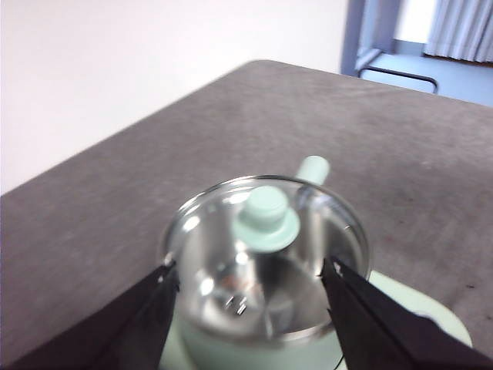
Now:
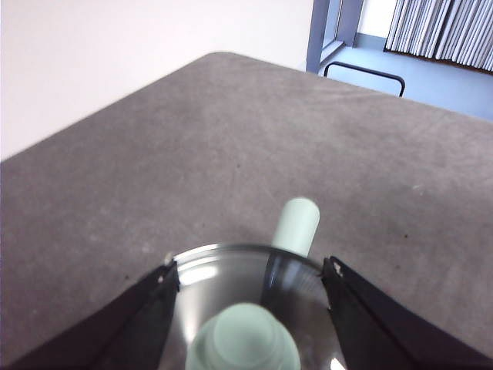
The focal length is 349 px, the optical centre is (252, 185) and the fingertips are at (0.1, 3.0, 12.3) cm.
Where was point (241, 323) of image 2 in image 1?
[266, 193]
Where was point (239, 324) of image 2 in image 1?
[265, 194]
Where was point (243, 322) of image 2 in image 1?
[268, 193]
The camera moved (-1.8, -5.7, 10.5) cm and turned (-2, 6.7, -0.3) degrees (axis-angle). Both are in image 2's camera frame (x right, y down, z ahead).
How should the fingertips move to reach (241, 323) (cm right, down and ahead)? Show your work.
In image 1: (266, 193)
Lens distortion: small
Without the rotation = (266, 193) rotated by (2, -6.7, 0.3) degrees = (225, 181)
Parallax in y = 181 - 323 = -142 px
Pixels from centre = 181 - 185 = -4 px
Depth = (focal length * move down - pixels from centre * move ahead) / parallax = (349 * (-5.7) - (-4) * 10.5) / (-142) = (-1989.3 - (-42)) / (-142) = -1947.3 / (-142) = 13.7 cm
Right of the camera = (x - centre x) * depth / focal length = (241 - 252) * 13.7 / 349 = -0.4 cm
Down from the camera = (y - centre y) * depth / focal length = (323 - 185) * 13.7 / 349 = 5.4 cm
Offset = (right, down, depth) - fingertips = (-0.4, 5.4, 13.7) - (0.1, 3.0, 12.3) = (-0.5, 2.4, 1.4) cm
If I closed now, would that point be between the fingertips? no
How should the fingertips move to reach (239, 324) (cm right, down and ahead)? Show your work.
In image 1: (265, 194)
Lens distortion: small
Without the rotation = (265, 194) rotated by (2, -6.7, 0.3) degrees = (224, 182)
Parallax in y = 182 - 324 = -142 px
Pixels from centre = 182 - 185 = -3 px
Depth = (focal length * move down - pixels from centre * move ahead) / parallax = (349 * (-5.7) - (-3) * 10.5) / (-142) = (-1989.3 - (-31.5)) / (-142) = -1957.8 / (-142) = 13.8 cm
Right of the camera = (x - centre x) * depth / focal length = (239 - 252) * 13.8 / 349 = -0.5 cm
Down from the camera = (y - centre y) * depth / focal length = (324 - 185) * 13.8 / 349 = 5.5 cm
Offset = (right, down, depth) - fingertips = (-0.5, 5.5, 13.8) - (0.1, 3.0, 12.3) = (-0.6, 2.5, 1.5) cm
If I closed now, would that point be between the fingertips? no
